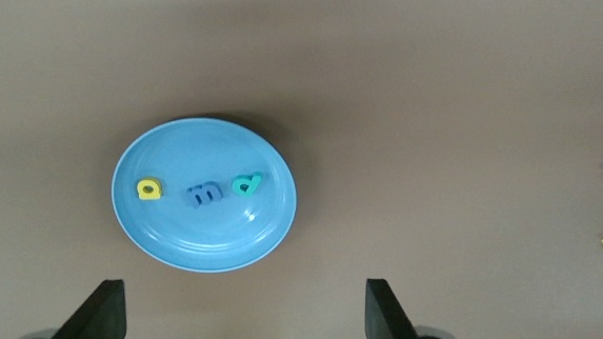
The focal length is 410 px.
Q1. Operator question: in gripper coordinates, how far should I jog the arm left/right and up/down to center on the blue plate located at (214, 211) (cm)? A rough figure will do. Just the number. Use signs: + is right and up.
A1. (-6, -5)

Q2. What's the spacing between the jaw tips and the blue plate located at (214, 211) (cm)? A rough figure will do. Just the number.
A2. 31

